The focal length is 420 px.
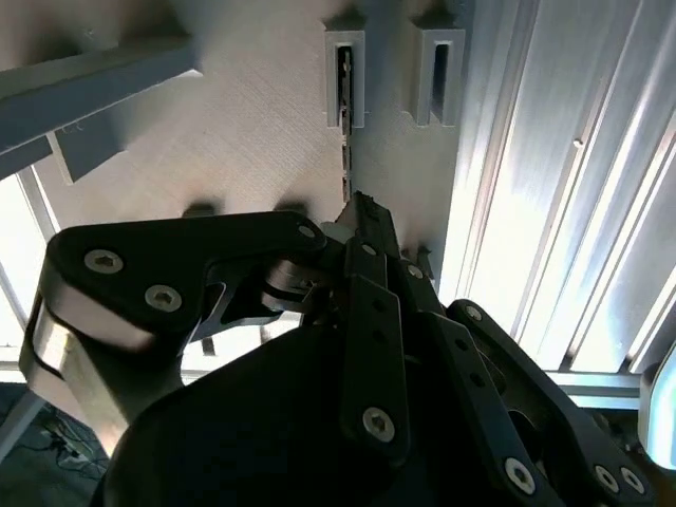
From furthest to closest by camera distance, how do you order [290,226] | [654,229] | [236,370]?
[654,229] > [290,226] > [236,370]

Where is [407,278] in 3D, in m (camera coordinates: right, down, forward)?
(0.021, 0.008, 0.122)

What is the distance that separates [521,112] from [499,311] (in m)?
0.117

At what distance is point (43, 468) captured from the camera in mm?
1655

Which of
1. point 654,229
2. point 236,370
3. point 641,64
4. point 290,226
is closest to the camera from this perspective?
point 236,370

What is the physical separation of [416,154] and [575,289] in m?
0.130

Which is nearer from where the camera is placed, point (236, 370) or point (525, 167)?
point (236, 370)

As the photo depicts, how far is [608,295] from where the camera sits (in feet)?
0.796

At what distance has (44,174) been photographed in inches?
8.14

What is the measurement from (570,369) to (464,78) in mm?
209

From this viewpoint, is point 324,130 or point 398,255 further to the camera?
point 324,130

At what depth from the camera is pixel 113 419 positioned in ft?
0.226

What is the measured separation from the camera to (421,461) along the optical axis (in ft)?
0.233

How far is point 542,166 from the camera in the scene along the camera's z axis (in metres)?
0.203

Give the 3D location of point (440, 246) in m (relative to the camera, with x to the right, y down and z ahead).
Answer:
(0.056, -0.002, 0.223)

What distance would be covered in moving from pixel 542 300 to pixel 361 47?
180mm

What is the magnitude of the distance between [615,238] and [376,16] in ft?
0.556

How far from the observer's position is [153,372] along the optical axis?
0.248 feet

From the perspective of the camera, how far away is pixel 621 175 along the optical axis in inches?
8.04

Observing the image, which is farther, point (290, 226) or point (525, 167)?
point (525, 167)

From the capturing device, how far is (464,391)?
81 mm

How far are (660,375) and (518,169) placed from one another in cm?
14.3

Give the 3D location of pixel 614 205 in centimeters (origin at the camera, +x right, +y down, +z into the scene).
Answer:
(14.3, -2.3, 21.3)
